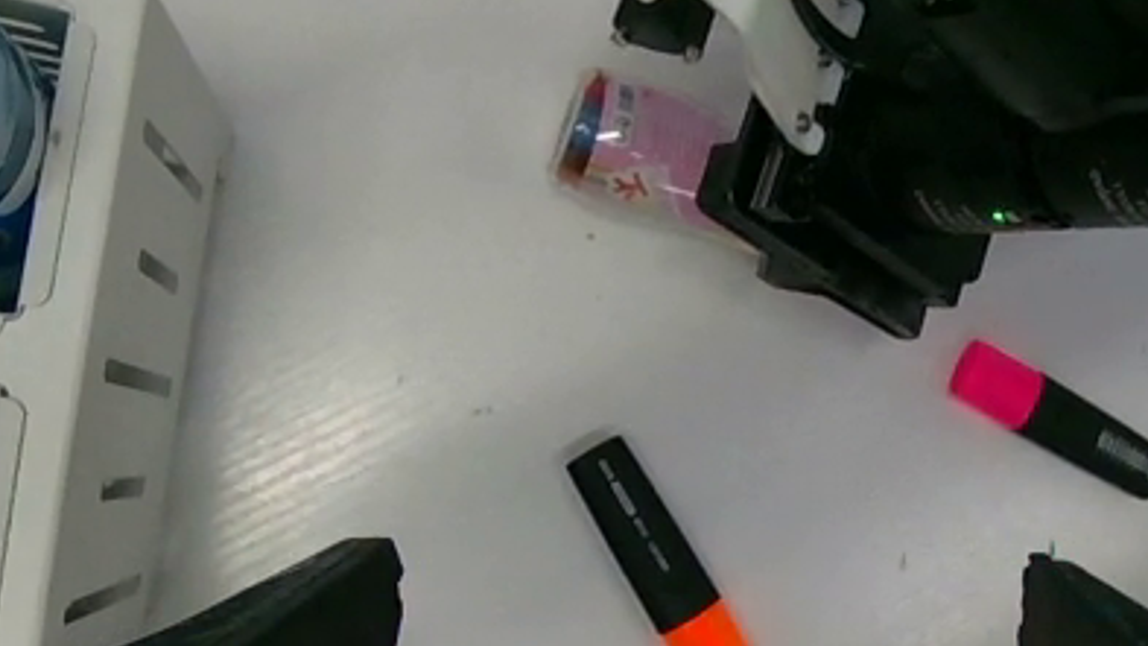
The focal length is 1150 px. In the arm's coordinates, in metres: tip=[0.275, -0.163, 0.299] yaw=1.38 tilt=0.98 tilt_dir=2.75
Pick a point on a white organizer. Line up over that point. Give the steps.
White organizer: at (92, 320)
Spot straight below the gripper: (505, 539)
Gap right in the picture ~ -0.110 m
Gap up in the picture ~ 0.053 m
Picture right, in the arm's axes = (cos(yaw), sin(yaw)) = (cos(1.38), sin(1.38)) = (0.190, 0.982)
Picture up, in the arm's axes = (-sin(yaw), cos(yaw)) = (-0.982, 0.190)
Move = gap right * picture right + gap up * picture up = -0.110 * (0.190, 0.982) + 0.053 * (-0.982, 0.190) = (-0.073, -0.098) m
New position = tip + move = (0.275, -0.163) + (-0.073, -0.098) = (0.202, -0.261) m
Distance to move = sqrt((-0.073)**2 + (-0.098)**2) = 0.122 m
Lined up to begin with (within 0.02 m)? 0.122 >= 0.02, so no
